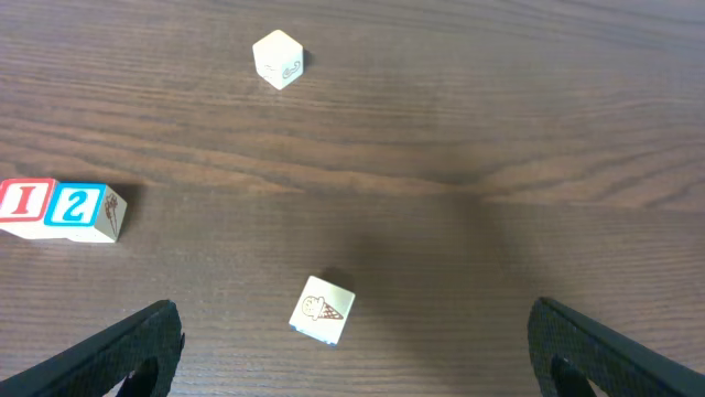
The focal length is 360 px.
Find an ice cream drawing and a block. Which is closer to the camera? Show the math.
Ice cream drawing: pixel (316, 309), depth ≈ 20.7 cm
Block: pixel (278, 51), depth ≈ 28.9 cm
Depths: 20.7 < 28.9
Answer: ice cream drawing
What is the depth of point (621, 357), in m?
0.06
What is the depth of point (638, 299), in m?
0.26
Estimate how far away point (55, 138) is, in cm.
27.0
